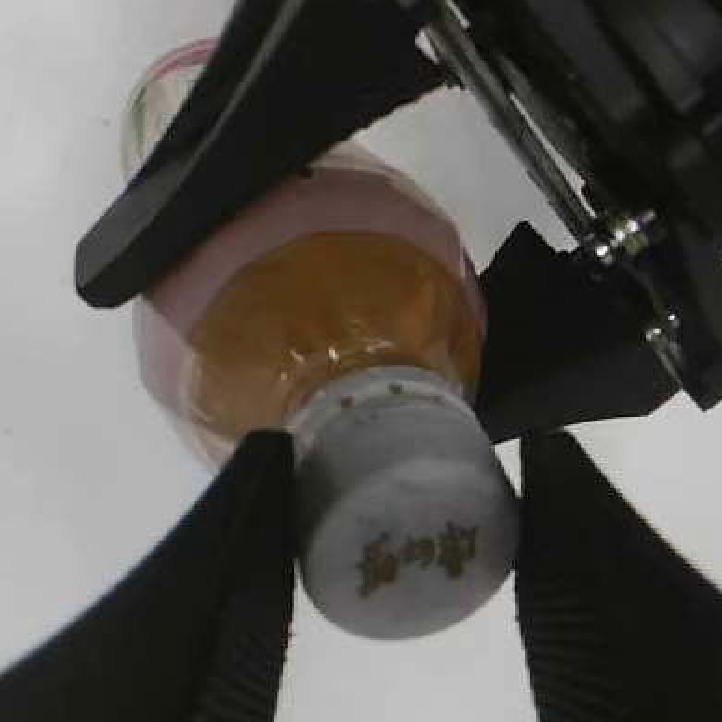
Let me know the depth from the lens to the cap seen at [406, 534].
0.111 meters.
